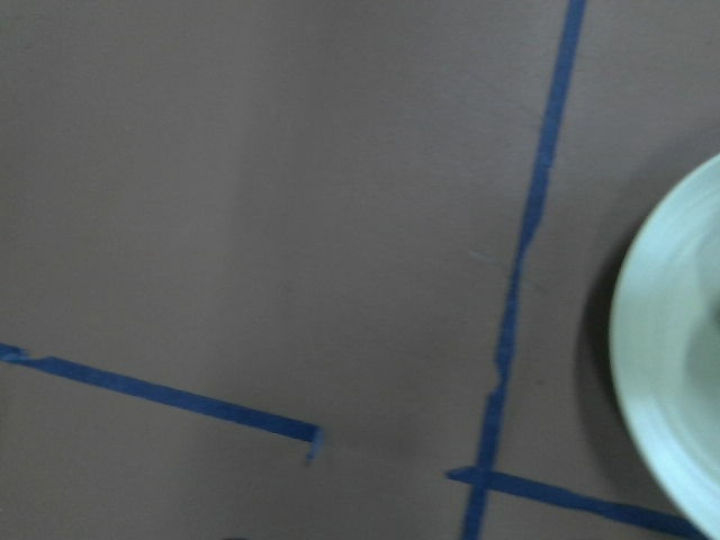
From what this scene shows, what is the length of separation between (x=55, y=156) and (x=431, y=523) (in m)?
0.31

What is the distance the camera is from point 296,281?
11.93 inches

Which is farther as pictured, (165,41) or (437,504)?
(165,41)

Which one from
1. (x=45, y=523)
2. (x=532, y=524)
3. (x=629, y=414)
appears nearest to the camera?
(x=629, y=414)

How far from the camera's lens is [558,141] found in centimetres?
29.8

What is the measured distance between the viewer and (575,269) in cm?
29.0

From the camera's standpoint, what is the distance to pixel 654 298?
0.892 ft

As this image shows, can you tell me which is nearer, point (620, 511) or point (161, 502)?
point (620, 511)

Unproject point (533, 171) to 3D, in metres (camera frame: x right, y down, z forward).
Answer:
(0.099, -0.055, 0.298)

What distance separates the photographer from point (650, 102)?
0.971 feet

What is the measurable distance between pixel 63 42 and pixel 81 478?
27.0cm

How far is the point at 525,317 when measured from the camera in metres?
0.29

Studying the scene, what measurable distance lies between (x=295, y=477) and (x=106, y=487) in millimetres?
111

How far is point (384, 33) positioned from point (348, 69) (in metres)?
0.03

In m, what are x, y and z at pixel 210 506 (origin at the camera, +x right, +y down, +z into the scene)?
(-0.085, 0.135, 0.295)

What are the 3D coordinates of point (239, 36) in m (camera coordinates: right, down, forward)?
(-0.076, -0.143, 0.321)

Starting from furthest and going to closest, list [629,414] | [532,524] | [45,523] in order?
[45,523] > [532,524] > [629,414]

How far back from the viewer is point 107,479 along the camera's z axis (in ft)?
0.99

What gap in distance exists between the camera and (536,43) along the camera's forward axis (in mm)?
305

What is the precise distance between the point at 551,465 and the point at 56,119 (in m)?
0.36

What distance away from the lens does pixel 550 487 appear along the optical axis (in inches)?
11.02

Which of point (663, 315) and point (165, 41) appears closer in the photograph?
point (663, 315)

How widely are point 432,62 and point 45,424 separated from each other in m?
0.32
